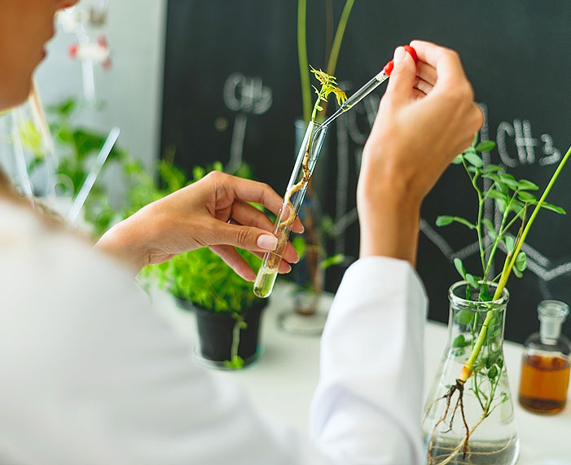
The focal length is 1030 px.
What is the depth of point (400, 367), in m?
0.862
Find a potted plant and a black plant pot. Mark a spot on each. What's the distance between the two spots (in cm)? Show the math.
Potted plant: pixel (205, 281), depth ≈ 132.4 cm
Black plant pot: pixel (225, 334), depth ≈ 133.0 cm
Gap in the image plane ≈ 7.3 cm
Depth gap = 133.0 - 132.4 = 0.6 cm
Distance = √(gap in the image plane² + depth gap²) = √(7.3² + 0.6²) = 7.3 cm
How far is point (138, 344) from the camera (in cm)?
76.2
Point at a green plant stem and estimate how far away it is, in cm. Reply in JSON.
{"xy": [507, 270], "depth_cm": 107.4}
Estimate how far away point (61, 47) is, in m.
1.801
